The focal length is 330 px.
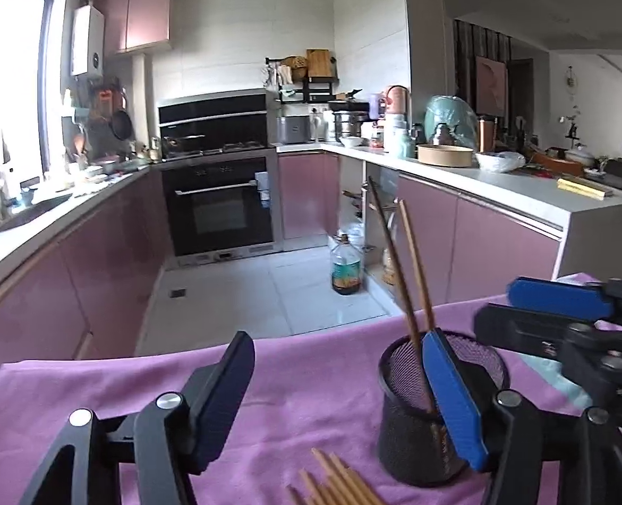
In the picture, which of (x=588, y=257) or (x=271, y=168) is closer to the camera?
(x=588, y=257)

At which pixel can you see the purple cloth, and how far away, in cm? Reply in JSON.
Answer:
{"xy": [123, 386], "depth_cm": 28.3}

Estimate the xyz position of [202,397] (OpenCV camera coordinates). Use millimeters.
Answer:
(-31, 40, 81)

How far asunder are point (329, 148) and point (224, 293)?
3.647ft

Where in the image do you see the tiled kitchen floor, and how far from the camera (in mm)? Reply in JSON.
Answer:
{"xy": [250, 296], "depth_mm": 1872}

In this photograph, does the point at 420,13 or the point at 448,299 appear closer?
the point at 448,299

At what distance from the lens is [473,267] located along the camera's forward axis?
35.80 inches

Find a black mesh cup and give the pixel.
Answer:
(402, 431)

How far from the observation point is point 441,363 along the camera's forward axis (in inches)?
3.81

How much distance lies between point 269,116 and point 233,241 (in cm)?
104.1

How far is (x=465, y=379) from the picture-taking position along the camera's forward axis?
0.082 metres

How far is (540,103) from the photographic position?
10.818 ft

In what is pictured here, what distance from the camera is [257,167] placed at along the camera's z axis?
7.043 ft

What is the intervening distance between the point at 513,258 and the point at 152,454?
0.877 m

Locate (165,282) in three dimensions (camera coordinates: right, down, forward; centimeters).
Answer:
(-99.3, 20.1, 206.9)

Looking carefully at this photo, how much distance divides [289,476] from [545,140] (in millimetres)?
4916

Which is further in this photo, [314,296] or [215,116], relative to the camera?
[215,116]

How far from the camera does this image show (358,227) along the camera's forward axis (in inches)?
73.03

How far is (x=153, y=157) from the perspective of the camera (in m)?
2.206

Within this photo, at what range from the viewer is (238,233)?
2291mm

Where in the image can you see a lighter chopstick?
[416,264]
